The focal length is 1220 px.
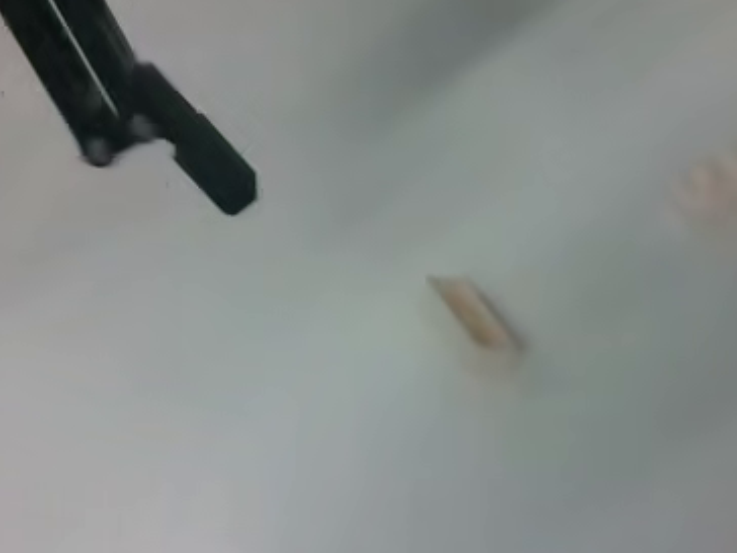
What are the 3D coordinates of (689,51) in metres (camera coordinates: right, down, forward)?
(0.096, -0.067, 0.370)

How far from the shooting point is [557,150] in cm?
37.3

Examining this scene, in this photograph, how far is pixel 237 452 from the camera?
14.52 inches

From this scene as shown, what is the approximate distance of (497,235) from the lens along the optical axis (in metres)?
0.366

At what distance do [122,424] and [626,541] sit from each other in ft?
0.584

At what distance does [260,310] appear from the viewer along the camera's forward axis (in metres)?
0.397

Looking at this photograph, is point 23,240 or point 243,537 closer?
point 243,537

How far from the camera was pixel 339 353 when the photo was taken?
14.59 inches

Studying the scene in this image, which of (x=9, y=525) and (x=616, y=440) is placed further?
(x=9, y=525)

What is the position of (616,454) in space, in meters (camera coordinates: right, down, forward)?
(0.063, 0.045, 0.307)

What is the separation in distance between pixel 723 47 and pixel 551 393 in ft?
0.394

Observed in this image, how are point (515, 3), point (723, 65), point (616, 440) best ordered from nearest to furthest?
1. point (616, 440)
2. point (723, 65)
3. point (515, 3)

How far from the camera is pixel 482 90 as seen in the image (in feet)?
1.321

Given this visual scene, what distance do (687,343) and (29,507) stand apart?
0.716 feet

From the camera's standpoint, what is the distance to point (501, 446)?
0.325 meters

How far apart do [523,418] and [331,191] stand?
120mm

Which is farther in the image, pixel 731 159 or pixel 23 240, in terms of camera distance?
pixel 23 240

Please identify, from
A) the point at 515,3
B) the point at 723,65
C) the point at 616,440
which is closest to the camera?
the point at 616,440

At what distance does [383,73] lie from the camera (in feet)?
1.415

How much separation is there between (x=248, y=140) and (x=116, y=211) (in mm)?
58

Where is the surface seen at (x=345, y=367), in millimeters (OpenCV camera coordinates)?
(-7, 27, 366)

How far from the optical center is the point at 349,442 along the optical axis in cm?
35.1
